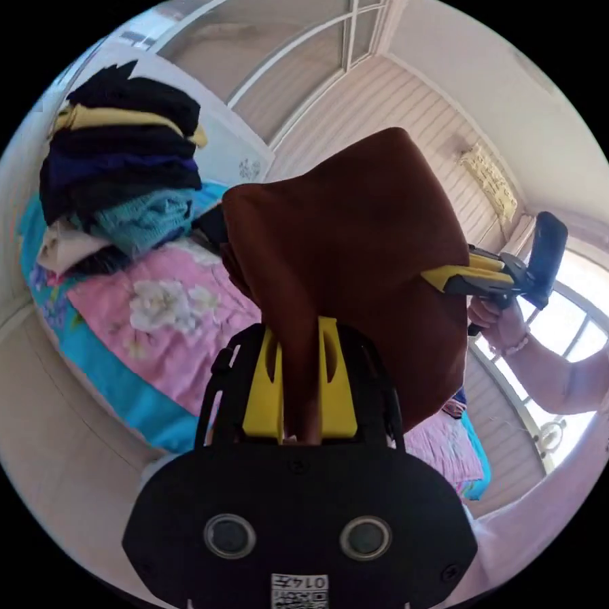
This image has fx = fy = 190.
> the camera and the point at (209, 472) more than 2 cm apart?
Options: No | Yes
Yes
> Give an estimate of the distance between the point at (189, 375) and the point at (149, 309).
Options: 18.2 cm | 12.3 cm
12.3 cm
> What distance separates the point at (220, 152) from the camera?
Options: 205.5 cm | 134.4 cm | 88.0 cm | 314.1 cm
88.0 cm
